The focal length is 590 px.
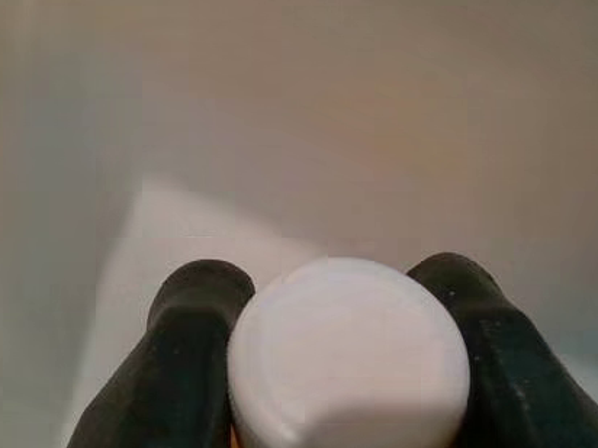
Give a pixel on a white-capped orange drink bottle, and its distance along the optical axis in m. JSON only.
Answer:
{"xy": [349, 376], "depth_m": 0.064}

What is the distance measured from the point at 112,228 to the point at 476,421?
155mm

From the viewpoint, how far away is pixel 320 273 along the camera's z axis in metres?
0.07

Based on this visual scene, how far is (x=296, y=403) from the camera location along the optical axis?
2.44 inches

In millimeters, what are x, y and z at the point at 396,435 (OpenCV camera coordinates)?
(10, 23, 62)

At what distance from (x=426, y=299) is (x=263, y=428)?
25 mm

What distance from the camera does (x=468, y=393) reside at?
6.7 cm

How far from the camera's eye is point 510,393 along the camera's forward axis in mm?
62

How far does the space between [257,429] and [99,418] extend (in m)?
0.02

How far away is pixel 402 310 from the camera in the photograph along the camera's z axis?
0.07 m

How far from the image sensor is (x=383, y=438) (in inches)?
2.42

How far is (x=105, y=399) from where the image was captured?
0.201ft

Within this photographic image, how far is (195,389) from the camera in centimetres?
6.1

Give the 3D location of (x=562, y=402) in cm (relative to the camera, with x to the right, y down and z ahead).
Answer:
(2.8, 1.9, 6.1)
